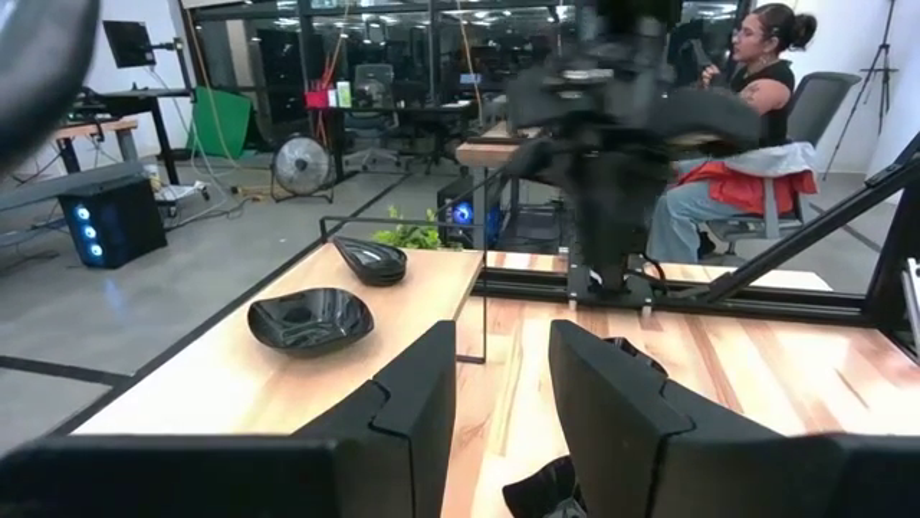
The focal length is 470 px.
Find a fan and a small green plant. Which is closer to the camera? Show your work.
Fan: pixel (302, 174), depth ≈ 397.5 cm
Small green plant: pixel (410, 236), depth ≈ 59.3 cm
Comparison: 59.3 < 397.5
Answer: small green plant
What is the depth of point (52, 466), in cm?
3.5
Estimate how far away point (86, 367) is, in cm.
197.4
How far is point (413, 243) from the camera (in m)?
0.588
